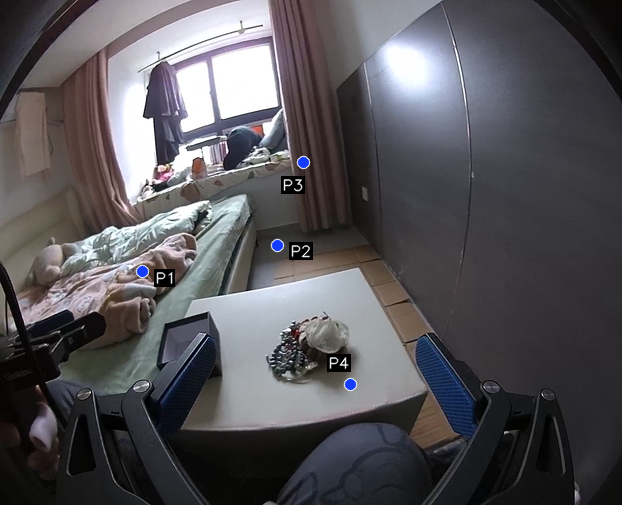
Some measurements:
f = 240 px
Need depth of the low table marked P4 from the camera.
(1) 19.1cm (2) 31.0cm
2
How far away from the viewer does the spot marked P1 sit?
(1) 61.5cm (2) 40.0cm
1
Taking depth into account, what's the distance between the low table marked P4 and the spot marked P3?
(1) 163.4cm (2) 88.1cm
1
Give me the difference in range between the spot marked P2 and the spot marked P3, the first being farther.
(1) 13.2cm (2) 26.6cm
2
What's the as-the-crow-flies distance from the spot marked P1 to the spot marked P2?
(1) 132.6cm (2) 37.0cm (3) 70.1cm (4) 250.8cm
1
